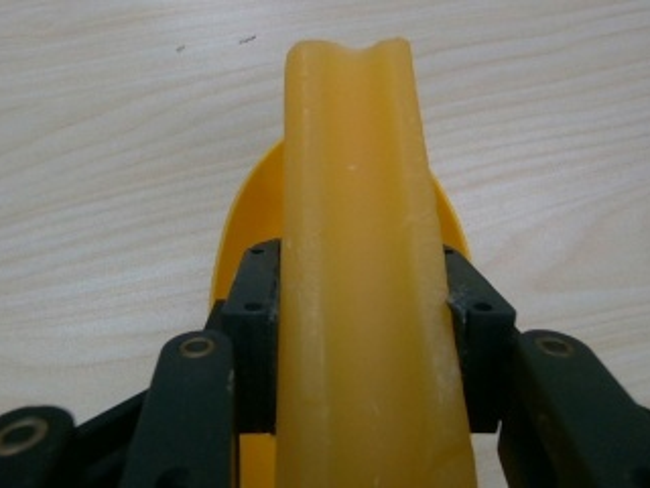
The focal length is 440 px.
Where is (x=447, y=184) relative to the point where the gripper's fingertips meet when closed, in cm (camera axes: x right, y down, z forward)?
(4.9, -3.5, 8.7)

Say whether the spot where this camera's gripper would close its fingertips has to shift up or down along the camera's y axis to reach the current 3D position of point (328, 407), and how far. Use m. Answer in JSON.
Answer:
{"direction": "down", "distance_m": 0.018}

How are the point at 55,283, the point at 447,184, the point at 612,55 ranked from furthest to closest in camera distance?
the point at 612,55
the point at 447,184
the point at 55,283

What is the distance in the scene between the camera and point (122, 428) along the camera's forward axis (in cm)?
6.4

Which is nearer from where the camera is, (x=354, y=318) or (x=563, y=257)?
(x=354, y=318)

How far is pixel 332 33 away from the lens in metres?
0.221

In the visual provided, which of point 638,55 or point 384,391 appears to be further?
point 638,55

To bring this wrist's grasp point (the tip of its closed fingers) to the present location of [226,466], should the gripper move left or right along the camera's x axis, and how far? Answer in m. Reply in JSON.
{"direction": "left", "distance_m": 0.017}

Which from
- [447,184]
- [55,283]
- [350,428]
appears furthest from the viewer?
[447,184]

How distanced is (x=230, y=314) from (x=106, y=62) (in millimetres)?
188

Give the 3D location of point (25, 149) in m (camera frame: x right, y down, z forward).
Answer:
(-0.134, -0.042, 0.192)

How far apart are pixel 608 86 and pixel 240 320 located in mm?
235

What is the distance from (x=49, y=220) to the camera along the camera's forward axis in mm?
183

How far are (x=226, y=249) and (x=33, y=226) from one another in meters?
0.115

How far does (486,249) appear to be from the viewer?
193mm

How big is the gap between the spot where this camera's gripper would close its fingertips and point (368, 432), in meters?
0.050

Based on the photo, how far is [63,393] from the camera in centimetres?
16.3

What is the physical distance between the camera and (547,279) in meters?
0.191

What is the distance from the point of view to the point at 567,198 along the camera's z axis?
0.667ft

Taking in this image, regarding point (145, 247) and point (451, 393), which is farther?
point (145, 247)

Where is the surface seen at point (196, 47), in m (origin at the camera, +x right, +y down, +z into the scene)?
(-0.063, -0.096, 0.214)

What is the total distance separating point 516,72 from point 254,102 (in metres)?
0.132

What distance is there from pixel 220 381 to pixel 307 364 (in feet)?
0.053

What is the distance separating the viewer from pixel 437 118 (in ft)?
0.692

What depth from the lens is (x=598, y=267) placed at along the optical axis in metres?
0.194

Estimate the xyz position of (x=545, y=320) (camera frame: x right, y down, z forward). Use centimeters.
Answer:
(9.2, 3.2, 18.5)

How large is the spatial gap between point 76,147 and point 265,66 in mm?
95
